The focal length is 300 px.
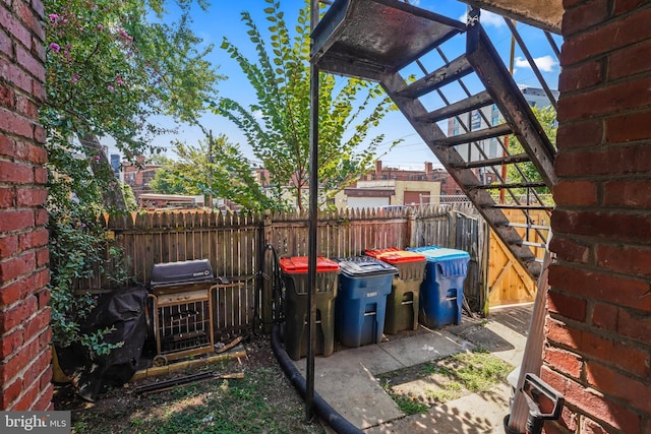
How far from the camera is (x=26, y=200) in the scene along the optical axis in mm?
1159

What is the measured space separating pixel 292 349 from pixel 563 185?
342 centimetres

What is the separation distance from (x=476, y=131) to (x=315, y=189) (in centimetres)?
130

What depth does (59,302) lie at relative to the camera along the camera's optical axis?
8.48ft

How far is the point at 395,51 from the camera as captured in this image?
226 cm

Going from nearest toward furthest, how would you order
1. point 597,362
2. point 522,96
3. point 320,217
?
point 597,362 < point 522,96 < point 320,217

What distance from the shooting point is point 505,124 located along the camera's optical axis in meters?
1.88

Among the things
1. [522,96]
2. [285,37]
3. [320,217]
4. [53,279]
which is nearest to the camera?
[522,96]

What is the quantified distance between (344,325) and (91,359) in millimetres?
2727

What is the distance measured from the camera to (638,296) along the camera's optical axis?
2.42 ft

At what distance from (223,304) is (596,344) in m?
4.15

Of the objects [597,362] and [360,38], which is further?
[360,38]

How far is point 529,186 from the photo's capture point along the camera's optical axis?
218 cm

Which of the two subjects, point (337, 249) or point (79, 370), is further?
point (337, 249)

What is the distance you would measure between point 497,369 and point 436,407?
1090 millimetres

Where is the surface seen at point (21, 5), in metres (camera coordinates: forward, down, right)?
(1.12, -0.78, -1.12)

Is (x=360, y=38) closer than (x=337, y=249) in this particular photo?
Yes

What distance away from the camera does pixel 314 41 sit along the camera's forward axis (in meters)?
2.26

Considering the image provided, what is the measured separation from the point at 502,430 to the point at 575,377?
2265 millimetres

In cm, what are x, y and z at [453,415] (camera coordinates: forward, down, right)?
(275, 180, 116)

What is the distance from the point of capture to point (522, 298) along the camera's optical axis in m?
5.55

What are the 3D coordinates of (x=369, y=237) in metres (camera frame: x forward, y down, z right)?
(5.20, 0.35, 0.76)

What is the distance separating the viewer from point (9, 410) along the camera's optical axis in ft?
3.38
